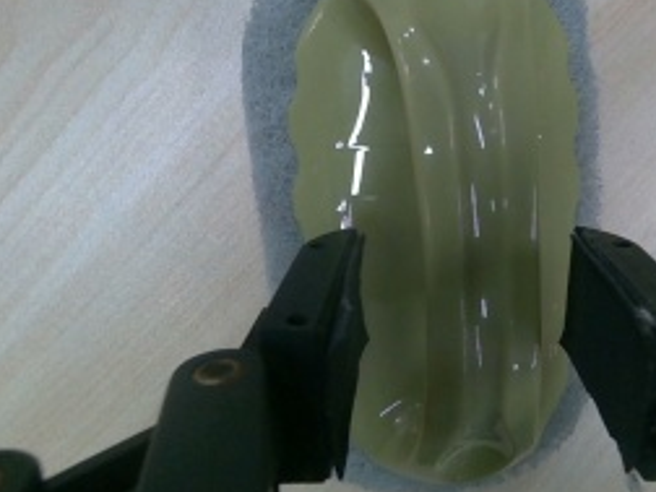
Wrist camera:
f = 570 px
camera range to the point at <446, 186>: 9.4 cm
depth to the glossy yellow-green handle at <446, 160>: 9.3 cm
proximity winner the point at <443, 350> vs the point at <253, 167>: the point at <443, 350>
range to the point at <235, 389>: 6.8 cm
